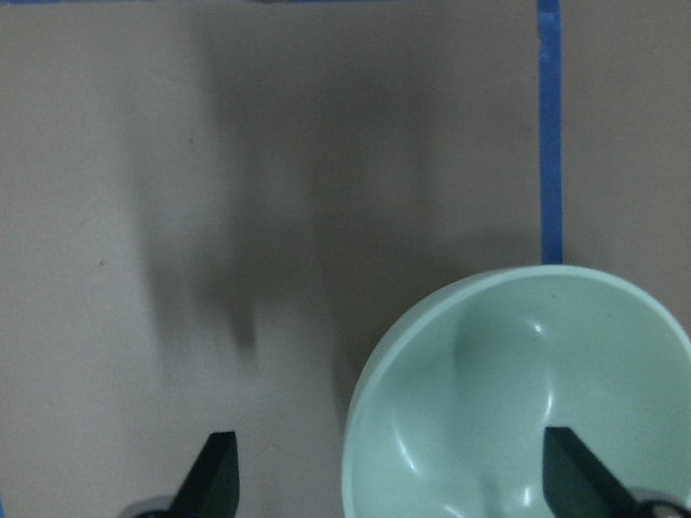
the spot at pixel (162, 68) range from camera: 182 mm
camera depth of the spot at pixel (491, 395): 217 mm
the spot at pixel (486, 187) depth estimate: 210 mm
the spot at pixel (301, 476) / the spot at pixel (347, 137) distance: 144 mm
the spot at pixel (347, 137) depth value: 197 mm
